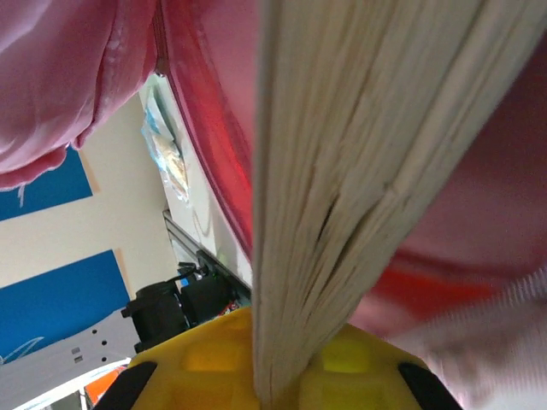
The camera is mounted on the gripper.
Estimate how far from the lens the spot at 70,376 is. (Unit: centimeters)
37.3 centimeters

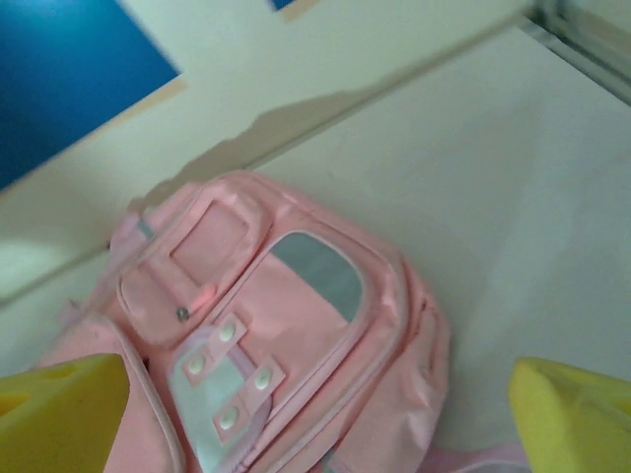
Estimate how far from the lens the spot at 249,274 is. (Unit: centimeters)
31.9 centimeters

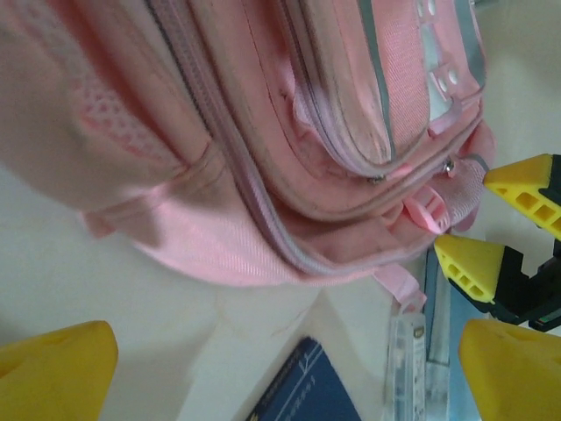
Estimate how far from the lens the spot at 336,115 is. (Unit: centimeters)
13.7 centimeters

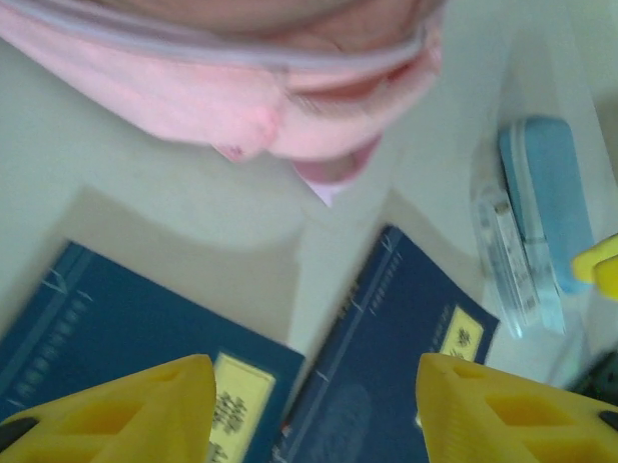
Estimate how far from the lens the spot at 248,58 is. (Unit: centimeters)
17.0 centimeters

